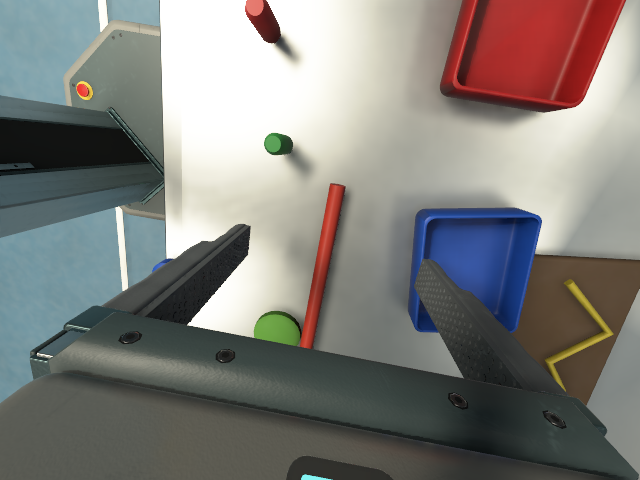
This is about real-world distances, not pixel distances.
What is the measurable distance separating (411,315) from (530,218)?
0.127 m

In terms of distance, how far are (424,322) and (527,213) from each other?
12.6 centimetres

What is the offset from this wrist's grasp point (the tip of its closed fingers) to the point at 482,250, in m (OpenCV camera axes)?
(0.137, -0.003, 0.042)

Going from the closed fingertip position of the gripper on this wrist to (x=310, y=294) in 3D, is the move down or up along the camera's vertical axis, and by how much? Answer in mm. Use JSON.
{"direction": "down", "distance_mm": 41}

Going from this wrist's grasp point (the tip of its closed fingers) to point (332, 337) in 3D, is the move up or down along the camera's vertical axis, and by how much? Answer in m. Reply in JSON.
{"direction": "down", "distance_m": 0.092}

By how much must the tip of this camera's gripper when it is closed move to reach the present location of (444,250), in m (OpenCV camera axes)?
(0.104, -0.003, 0.045)

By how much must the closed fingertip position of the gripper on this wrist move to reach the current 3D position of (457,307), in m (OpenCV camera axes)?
(0.061, 0.023, -0.065)

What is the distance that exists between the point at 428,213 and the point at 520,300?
0.111 meters

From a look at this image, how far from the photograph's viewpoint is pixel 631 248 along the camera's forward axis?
0.801ft

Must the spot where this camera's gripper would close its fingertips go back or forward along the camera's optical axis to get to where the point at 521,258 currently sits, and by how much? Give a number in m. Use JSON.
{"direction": "forward", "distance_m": 0.026}

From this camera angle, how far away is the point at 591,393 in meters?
0.285

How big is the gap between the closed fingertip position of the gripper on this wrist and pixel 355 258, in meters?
0.062

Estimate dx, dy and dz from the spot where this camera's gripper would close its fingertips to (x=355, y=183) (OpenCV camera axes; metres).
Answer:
(0.021, -0.062, 0.035)

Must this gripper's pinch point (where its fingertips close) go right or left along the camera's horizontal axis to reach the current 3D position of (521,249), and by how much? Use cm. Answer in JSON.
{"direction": "right", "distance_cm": 16.1}

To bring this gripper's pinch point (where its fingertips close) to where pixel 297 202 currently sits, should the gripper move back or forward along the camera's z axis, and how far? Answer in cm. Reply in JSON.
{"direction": "forward", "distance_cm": 4.4}

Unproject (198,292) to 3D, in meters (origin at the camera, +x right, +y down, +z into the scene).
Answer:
(-0.058, 0.025, 0.132)

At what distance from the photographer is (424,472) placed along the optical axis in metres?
0.050

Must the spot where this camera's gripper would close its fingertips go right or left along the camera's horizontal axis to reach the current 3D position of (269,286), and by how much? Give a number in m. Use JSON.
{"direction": "left", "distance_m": 0.062}

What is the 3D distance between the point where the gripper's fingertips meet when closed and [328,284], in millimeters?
75

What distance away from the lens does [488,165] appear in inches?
9.08
